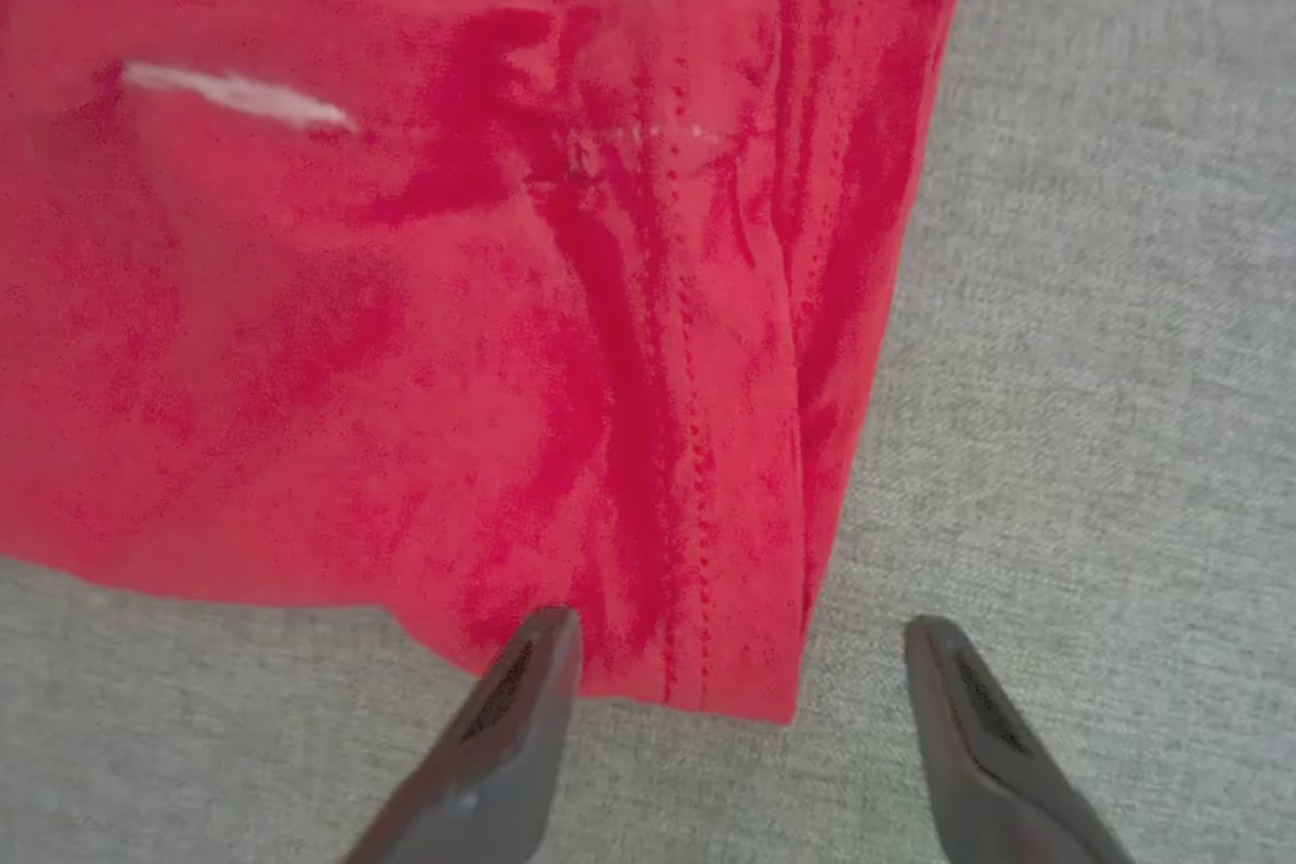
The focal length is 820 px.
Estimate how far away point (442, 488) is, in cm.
11.4
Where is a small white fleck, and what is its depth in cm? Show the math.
Location: (234, 95)
Edges: (126, 65), (353, 124)
Size in pixels = sqrt((353 - 126)**2 + (124 - 65)**2) = 235 px
Real size ~ 3.2 cm
Distance from the camera = focal length * real size / size in pixels = 820 * 3.2 / 235 = 11.2 cm
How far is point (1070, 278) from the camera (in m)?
0.114
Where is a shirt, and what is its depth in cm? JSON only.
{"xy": [309, 327], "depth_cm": 11.2}
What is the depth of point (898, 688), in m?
0.118
